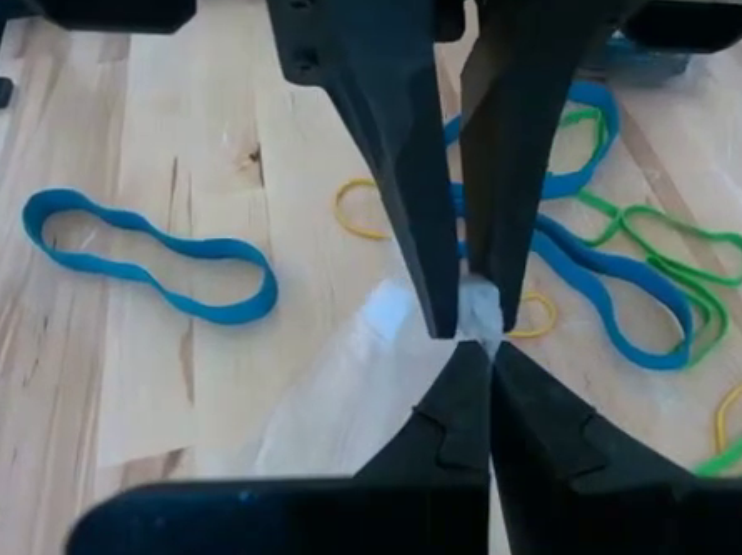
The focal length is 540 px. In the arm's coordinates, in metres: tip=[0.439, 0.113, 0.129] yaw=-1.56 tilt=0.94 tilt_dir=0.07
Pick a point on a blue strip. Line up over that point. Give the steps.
Blue strip: pixel (54, 200)
Going straight down, the gripper lands at: (494, 509)
Gap right in the image: about -0.248 m
Gap up in the image: about 0.167 m
Image right, in the arm's axes = (cos(yaw), sin(yaw)) = (cos(-1.56), sin(-1.56)) = (0.011, -1.000)
Image up, in the arm's axes = (-sin(yaw), cos(yaw)) = (1.000, 0.011)
Move = gap right * image right + gap up * image up = -0.248 * (0.011, -1.000) + 0.167 * (1.000, 0.011) = (0.164, 0.250) m
Target = tip + move = (0.439, 0.113) + (0.164, 0.250) = (0.603, 0.363) m
Distance to move = sqrt(0.164^2 + 0.250^2) = 0.299 m
Lined up already (within 0.02 m)? 0.299 >= 0.02, so no
